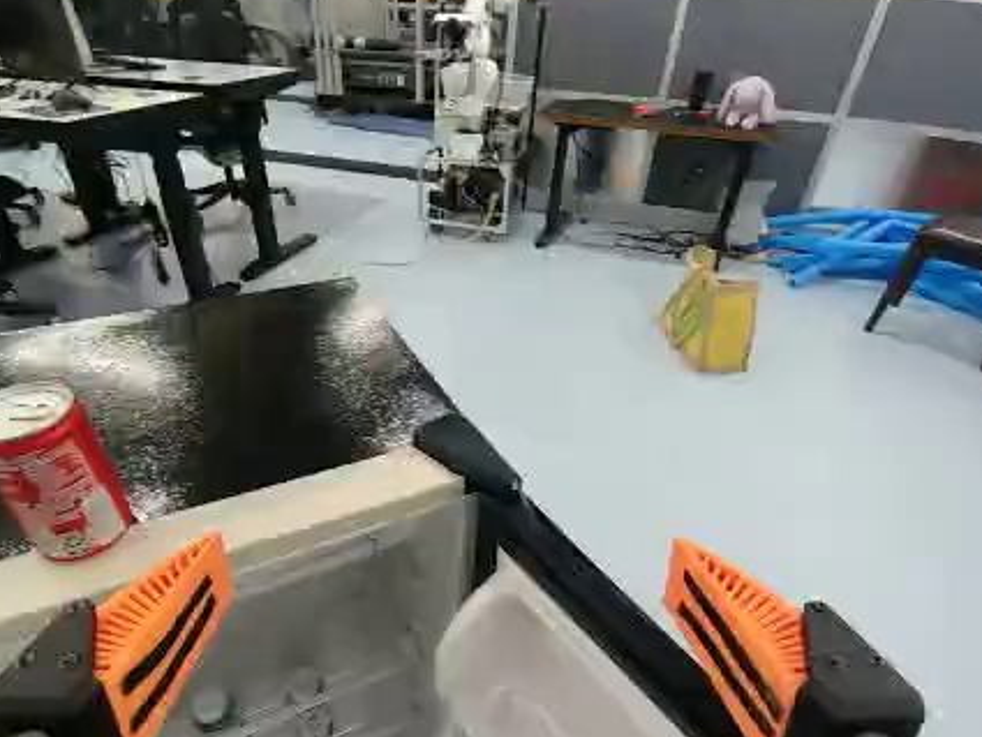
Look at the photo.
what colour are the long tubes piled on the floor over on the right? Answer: they're blue.
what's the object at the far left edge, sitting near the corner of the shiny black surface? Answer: it's a drink can.
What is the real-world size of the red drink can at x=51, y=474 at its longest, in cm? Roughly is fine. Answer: About 11 centimetres
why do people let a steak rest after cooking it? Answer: resting helps the meat hold on to its juices when you cut it.
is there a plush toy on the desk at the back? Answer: yes, there's a pale pinkish plush toy sitting on it.
